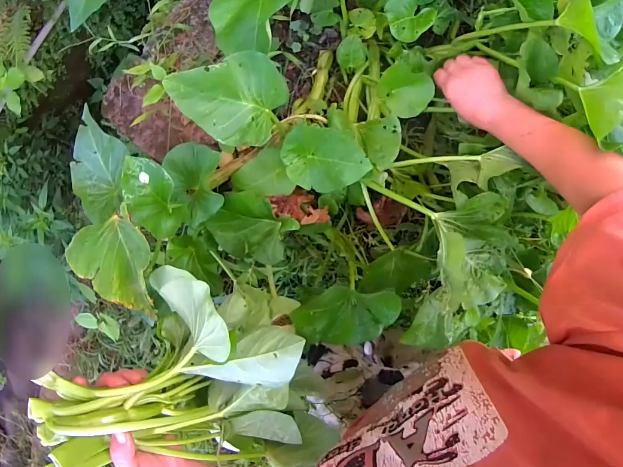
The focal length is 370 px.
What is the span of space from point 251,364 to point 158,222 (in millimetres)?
217

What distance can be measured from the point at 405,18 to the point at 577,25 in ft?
0.737

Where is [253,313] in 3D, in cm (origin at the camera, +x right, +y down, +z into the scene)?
(-6.4, 8.5, 38.5)

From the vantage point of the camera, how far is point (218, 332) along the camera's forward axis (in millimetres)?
288

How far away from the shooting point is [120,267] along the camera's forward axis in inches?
16.79

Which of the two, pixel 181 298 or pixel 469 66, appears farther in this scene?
pixel 469 66

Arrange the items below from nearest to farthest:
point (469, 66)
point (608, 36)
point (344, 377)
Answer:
1. point (608, 36)
2. point (469, 66)
3. point (344, 377)

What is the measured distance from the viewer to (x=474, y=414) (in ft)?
0.764

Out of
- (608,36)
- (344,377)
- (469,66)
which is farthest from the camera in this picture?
(344,377)

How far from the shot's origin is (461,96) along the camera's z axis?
16.46 inches

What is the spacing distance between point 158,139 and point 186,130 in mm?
50

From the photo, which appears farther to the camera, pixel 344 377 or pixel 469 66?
pixel 344 377

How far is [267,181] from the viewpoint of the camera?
488mm

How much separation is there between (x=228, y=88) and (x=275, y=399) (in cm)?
32.6

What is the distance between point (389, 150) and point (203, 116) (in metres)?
0.223

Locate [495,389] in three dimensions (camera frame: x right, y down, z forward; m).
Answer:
(0.137, 0.129, 0.247)

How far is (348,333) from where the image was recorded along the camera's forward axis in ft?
1.462

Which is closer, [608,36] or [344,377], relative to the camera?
[608,36]

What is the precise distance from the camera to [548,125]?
0.317m

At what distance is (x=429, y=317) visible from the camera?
0.506 metres

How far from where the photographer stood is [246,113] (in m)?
0.411

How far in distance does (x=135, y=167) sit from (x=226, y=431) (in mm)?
302

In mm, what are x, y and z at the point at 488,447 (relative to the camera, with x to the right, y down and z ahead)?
(107, 149, 198)
